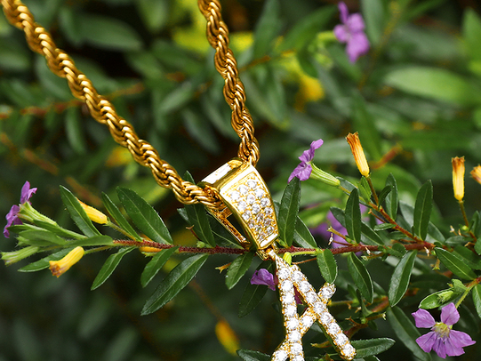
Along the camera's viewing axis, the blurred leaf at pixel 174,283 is 125 millimeters out.
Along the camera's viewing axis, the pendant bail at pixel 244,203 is 125 millimeters out.
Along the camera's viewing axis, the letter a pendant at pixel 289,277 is 127 millimeters out.
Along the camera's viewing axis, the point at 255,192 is 127 millimeters out.
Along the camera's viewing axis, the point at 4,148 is 186 millimeters out.
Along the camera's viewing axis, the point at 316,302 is 127 millimeters out.
